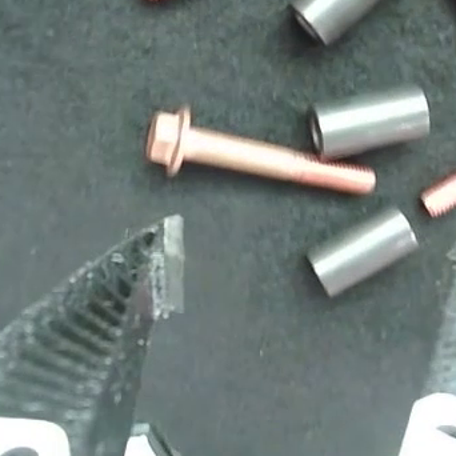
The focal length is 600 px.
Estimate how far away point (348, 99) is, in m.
0.178
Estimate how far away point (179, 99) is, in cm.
18.4
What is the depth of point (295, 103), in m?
0.187
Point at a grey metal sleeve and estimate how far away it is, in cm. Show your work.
Position in the image: (352, 256)
Opposite edges: (318, 275), (410, 224)
Size in the image = √((410 - 318)² + (275 - 224)²) = 105 px
True size ≈ 3.3 cm
Distance from the camera = focal length · true size / size in the image = 600 · 3.3 / 105 = 18.9 cm
